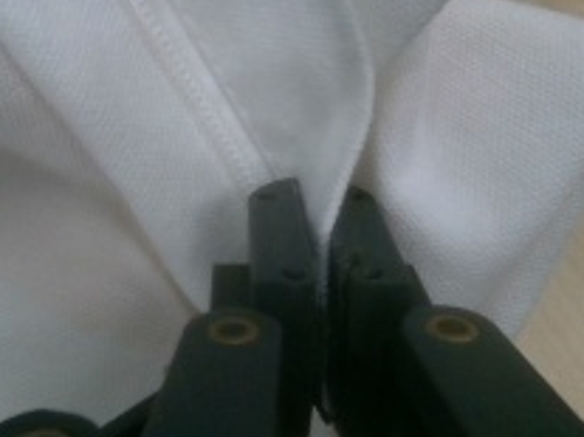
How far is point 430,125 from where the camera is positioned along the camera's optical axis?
0.11 m

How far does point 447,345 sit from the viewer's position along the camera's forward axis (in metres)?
0.07

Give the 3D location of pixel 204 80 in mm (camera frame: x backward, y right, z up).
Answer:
(-109, -16, 25)

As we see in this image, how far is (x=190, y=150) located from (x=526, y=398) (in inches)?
2.59

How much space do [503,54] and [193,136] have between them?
55 millimetres

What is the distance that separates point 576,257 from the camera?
0.13 meters

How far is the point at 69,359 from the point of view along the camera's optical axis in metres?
0.10

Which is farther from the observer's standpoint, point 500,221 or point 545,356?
point 545,356

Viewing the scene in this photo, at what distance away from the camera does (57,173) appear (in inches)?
4.13

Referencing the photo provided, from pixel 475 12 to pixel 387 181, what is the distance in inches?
1.45

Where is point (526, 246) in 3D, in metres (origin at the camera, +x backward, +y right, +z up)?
(-0.100, 0.037, -0.004)

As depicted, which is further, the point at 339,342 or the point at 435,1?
the point at 435,1

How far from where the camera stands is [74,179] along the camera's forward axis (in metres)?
0.11

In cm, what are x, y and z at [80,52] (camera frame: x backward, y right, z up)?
(-10.0, -3.6, 2.8)

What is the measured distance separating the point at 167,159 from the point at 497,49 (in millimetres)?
60

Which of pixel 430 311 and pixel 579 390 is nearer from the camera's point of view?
pixel 430 311

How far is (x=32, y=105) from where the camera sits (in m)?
0.10

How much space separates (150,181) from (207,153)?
0.036 ft

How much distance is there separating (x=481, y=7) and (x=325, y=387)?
2.87 inches

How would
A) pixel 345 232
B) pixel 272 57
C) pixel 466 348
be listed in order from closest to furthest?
pixel 466 348
pixel 345 232
pixel 272 57

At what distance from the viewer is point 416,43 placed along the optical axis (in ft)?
0.37

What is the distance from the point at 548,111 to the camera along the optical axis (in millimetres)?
100

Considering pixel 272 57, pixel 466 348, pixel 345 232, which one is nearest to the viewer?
pixel 466 348
